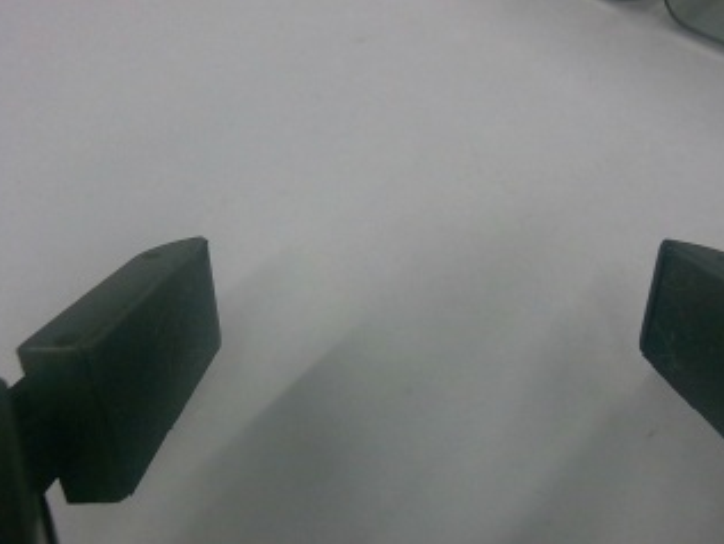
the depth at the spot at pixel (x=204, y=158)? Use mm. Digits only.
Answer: 158
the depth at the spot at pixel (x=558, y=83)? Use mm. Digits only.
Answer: 151
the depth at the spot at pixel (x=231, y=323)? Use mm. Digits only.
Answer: 125
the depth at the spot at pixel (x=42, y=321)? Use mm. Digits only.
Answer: 134
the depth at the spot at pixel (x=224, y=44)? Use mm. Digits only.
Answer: 189
